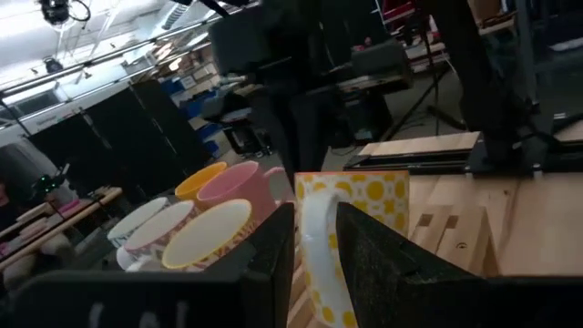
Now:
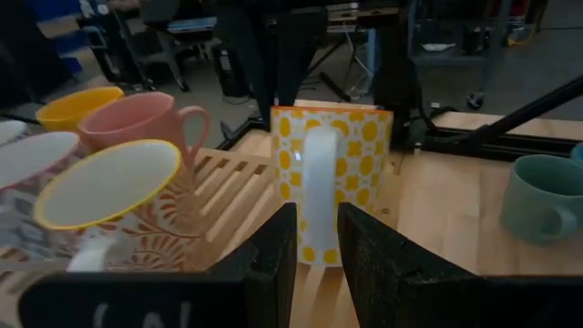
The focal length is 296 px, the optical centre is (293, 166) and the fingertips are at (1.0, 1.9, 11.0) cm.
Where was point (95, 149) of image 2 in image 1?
[202, 211]
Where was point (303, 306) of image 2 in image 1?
out of view
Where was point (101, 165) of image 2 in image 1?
[202, 222]
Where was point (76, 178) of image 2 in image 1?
[186, 233]
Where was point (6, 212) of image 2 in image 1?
[152, 260]
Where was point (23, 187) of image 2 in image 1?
[160, 241]
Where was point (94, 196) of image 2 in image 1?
[198, 246]
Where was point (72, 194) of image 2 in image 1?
[184, 245]
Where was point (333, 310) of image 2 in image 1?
out of view
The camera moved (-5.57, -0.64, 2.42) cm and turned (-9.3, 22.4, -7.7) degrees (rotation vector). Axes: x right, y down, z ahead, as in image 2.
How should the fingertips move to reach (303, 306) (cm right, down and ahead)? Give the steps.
In image 1: out of view, so can't triangulate
Depth ≈ 20.8 cm
Right of the camera = (x - centre x) × depth / focal length = (303 - 293) × 20.8 / 296 = 0.7 cm
Down from the camera = (y - centre y) × depth / focal length = (306 - 166) × 20.8 / 296 = 9.8 cm
From the fingertips = (right, down, depth) - fingertips = (0.7, 9.8, 20.8) - (1.0, 1.9, 11.0) = (-0.3, 7.9, 9.8) cm
Between the fingers? no
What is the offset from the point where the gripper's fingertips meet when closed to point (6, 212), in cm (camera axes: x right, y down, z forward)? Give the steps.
In image 1: (152, 260)
Lens distortion: small
Without the rotation = (152, 260) rotated by (9.3, -22.4, 7.7) degrees = (-36, 197)
Parallax in x = -36 - 6 = -42 px
Pixels from centre = -36 - 293 = -329 px
Depth = (focal length × move right - pixels from centre × move ahead) / parallax = (296 × (-5.57) - (-329) × 2.42) / (-42) = (-1648.72 - (-796.18)) / (-42) = -852.54 / (-42) = 20.3 cm
Right of the camera ≈ -19.9 cm
Down from the camera ≈ 3.2 cm
From the fingertips = (right, down, depth) - fingertips = (-19.9, 3.2, 20.3) - (1.0, 1.9, 11.0) = (-20.9, 1.3, 9.3) cm
Between the fingers? no
